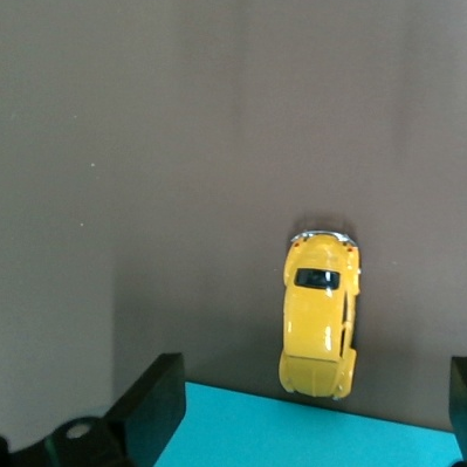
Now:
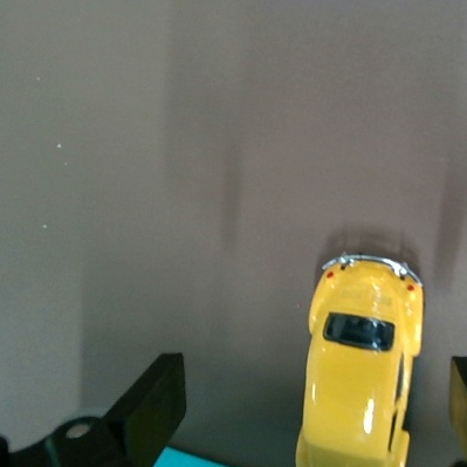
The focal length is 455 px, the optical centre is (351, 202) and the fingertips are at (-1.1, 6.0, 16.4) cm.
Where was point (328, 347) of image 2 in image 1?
[297, 291]
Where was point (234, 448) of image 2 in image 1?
[236, 376]
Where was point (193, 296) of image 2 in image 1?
[198, 268]
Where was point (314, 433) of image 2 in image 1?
[291, 349]
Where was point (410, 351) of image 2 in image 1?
[351, 291]
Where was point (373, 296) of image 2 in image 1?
[326, 256]
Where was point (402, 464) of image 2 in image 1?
[350, 372]
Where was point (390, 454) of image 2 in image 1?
[342, 360]
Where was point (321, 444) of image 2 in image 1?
[296, 354]
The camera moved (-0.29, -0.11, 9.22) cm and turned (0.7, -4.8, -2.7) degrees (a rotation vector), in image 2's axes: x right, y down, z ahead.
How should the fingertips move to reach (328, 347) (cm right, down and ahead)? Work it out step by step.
Same point in image 1: (297, 291)
Lens distortion: small
With the camera's turn undone = (297, 291) rotated by (-0.7, 4.8, 2.7) degrees = (331, 294)
Disparity in y = 294 - 347 = -53 px
Pixels from centre = 294 - 202 = 92 px
Depth = (focal length × move down - pixels from centre × move ahead) / disparity = (455 × (-0.11) - 92 × 9.22) / (-53) = (-50.05 - 848.24) / (-53) = -898.29 / (-53) = 16.9 cm
Right of the camera = (x - centre x) × depth / focal length = (328 - 351) × 16.9 / 455 = -0.9 cm
Down from the camera = (y - centre y) × depth / focal length = (347 - 202) × 16.9 / 455 = 5.4 cm
Offset = (right, down, depth) - fingertips = (-0.9, 5.4, 16.9) - (-1.1, 6.0, 16.4) = (0.2, -0.6, 0.5) cm
Between the fingers? maybe
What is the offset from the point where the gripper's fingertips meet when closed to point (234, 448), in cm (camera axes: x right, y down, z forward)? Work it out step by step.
Same point in image 1: (236, 376)
Lens distortion: small
With the camera's turn undone = (236, 376) rotated by (-0.7, 4.8, 2.7) degrees = (267, 375)
Disparity in y = 375 - 448 = -73 px
Pixels from centre = 375 - 202 = 173 px
Depth = (focal length × move down - pixels from centre × move ahead) / disparity = (455 × (-0.11) - 173 × 9.22) / (-73) = (-50.05 - 1595.06) / (-73) = -1645.11 / (-73) = 22.5 cm
Right of the camera ≈ -5.9 cm
Down from the camera ≈ 12.3 cm
Offset = (right, down, depth) - fingertips = (-5.9, 12.3, 22.5) - (-1.1, 6.0, 16.4) = (-4.8, 6.3, 6.1) cm
Between the fingers? no
